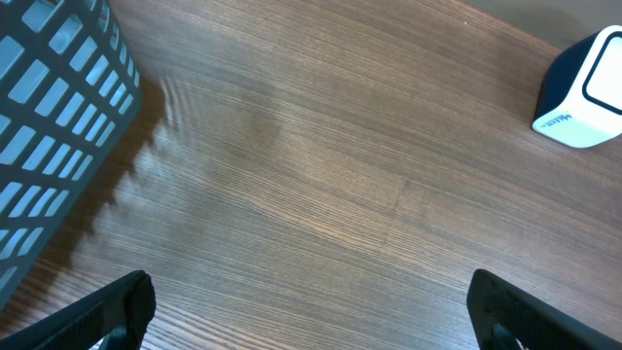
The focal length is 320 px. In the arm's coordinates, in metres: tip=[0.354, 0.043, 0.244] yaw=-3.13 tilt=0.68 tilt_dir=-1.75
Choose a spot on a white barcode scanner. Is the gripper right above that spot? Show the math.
White barcode scanner: at (583, 92)
Spot straight below the gripper: (273, 253)
Error right in the picture ≈ 0.355 m
Error up in the picture ≈ 0.189 m
Picture right, in the arm's axes = (cos(yaw), sin(yaw)) = (cos(-3.13), sin(-3.13)) = (-1.000, -0.012)
Picture up, in the arm's axes = (-sin(yaw), cos(yaw)) = (0.012, -1.000)
Move = error right * picture right + error up * picture up = 0.355 * (-1.000, -0.012) + 0.189 * (0.012, -1.000) = (-0.353, -0.193) m
Goal = tip + move = (0.354, 0.043) + (-0.353, -0.193) = (0.001, -0.150) m
Length of the move = sqrt((-0.353)^2 + (-0.193)^2) = 0.402 m
Lined up (within 0.02 m)? 0.402 >= 0.02, so no
